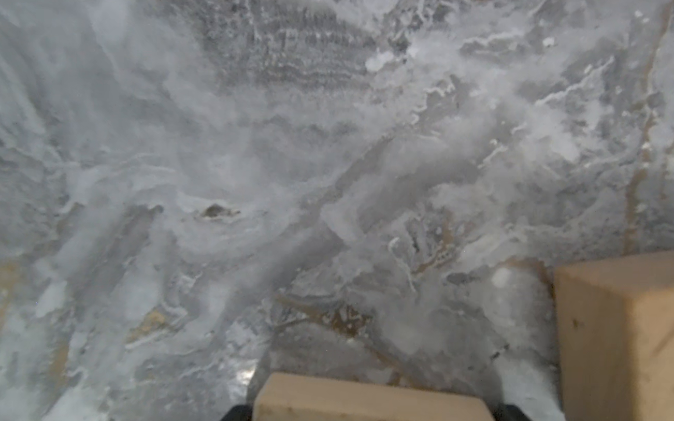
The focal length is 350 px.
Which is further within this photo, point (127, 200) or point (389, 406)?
point (127, 200)

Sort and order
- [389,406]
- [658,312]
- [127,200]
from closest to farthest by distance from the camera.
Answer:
[658,312]
[389,406]
[127,200]

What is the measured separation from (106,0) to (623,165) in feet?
0.48

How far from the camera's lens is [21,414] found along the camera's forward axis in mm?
108

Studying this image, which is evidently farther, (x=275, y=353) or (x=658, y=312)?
(x=275, y=353)

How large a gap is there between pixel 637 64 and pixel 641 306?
0.207 feet

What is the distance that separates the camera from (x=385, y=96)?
0.09 m

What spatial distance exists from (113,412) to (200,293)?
0.135ft

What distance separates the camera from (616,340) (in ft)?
0.21

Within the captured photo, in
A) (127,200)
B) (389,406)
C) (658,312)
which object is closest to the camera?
(658,312)

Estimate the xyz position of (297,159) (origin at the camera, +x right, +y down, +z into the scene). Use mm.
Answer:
(-10, -13, 97)

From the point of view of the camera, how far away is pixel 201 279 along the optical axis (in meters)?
0.10

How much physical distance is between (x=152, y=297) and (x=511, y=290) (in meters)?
0.10

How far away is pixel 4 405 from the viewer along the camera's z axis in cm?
10.8

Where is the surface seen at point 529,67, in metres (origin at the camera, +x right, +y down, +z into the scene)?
(0.052, -0.036, 0.089)

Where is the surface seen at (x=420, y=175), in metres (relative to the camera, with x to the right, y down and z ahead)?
(0.023, -0.009, 0.093)

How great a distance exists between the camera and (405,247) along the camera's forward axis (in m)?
0.09

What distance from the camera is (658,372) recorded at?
0.194 ft

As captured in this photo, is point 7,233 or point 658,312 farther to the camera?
point 7,233

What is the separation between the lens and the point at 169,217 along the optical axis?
0.10 metres

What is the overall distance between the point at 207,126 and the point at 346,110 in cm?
3.8

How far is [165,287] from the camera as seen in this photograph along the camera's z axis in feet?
0.33

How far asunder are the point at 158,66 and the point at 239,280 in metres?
0.06
